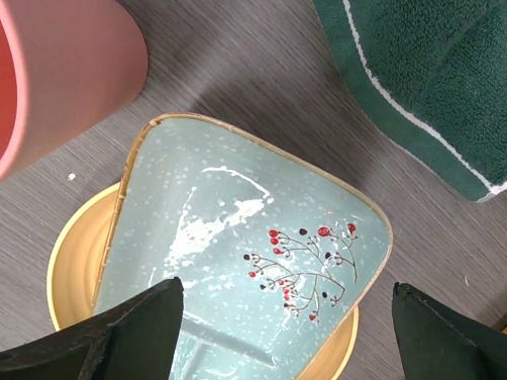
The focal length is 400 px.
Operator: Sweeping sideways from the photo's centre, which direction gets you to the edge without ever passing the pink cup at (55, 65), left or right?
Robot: right
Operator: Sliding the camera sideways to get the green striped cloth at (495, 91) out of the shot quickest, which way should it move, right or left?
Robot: left
